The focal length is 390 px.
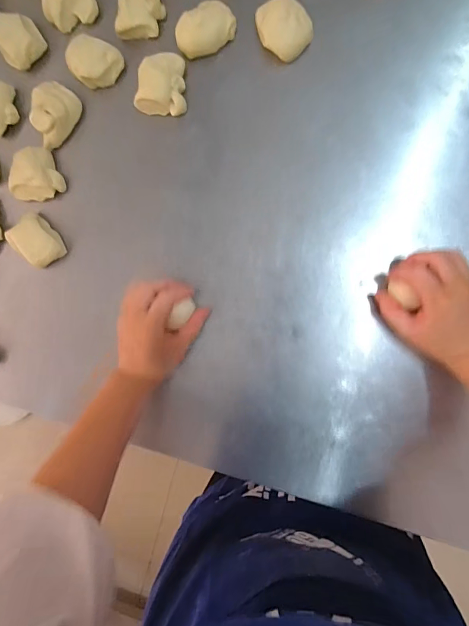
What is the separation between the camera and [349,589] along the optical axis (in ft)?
1.263

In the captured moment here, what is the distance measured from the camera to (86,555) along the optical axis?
302 millimetres

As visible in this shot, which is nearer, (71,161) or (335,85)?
(335,85)

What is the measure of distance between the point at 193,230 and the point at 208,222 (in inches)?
0.89

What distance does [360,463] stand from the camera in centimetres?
48.8

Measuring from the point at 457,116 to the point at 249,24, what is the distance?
10.68 inches

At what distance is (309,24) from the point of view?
0.457 meters

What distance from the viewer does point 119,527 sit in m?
1.220

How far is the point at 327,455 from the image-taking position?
496 millimetres

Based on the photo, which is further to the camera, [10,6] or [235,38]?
[10,6]

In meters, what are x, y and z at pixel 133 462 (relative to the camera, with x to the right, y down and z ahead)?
(-0.331, 0.490, 1.276)

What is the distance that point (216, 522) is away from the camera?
1.763 ft

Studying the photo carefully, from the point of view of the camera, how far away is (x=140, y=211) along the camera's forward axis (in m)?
0.518

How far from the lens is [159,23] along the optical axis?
49.0cm

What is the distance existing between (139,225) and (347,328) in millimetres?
300

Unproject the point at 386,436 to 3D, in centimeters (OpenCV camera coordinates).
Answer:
(18.7, 15.1, 48.0)

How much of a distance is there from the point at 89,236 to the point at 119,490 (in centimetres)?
98.3

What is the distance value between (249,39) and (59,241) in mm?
344

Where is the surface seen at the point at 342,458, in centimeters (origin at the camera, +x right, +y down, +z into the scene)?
(13.5, 18.2, 49.1)

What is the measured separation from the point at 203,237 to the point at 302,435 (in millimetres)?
283
